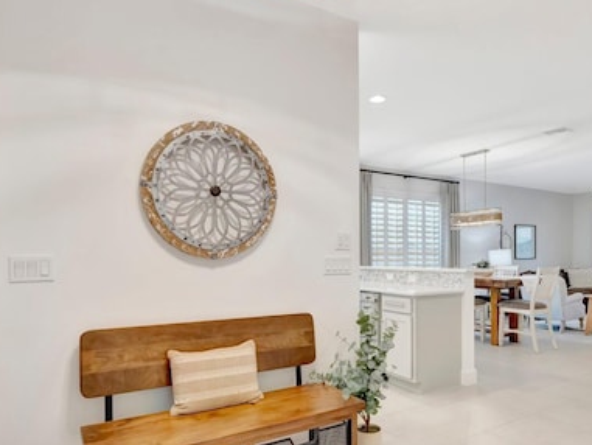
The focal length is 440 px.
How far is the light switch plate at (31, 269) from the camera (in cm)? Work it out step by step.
Opposite edges: (7, 270), (53, 268)
True span ≈ 20.1 cm
Span in pixels = sqrt((53 - 7)^2 + (270 - 268)^2) = 46 px
Distance = focal length * true span / span in pixels = 440 * 20.1 / 46 = 192.3 cm
